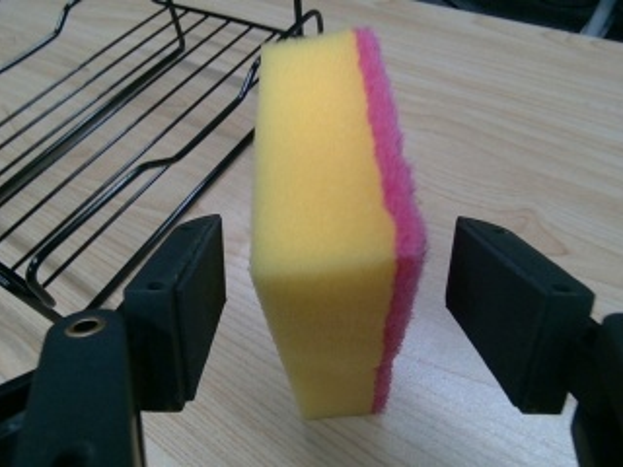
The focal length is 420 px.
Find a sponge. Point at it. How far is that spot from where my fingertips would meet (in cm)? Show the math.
Where the fingertips would meet: pixel (336, 258), depth ≈ 11.2 cm
Sponge: pixel (329, 213), depth ≈ 7.3 cm
Forward = object depth − fingertip depth = 7.3 − 11.2 = -3.9 cm
Right of the fingertips ≈ -0.4 cm
Down from the fingertips ≈ -1.0 cm
Straight-line distance = √(forward² + right² + down²) = √((-3.9)² + (-0.4)² + (-1.0)²) = 4.0 cm
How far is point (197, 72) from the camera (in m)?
0.29
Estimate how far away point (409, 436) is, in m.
0.15
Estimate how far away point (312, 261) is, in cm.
6.9
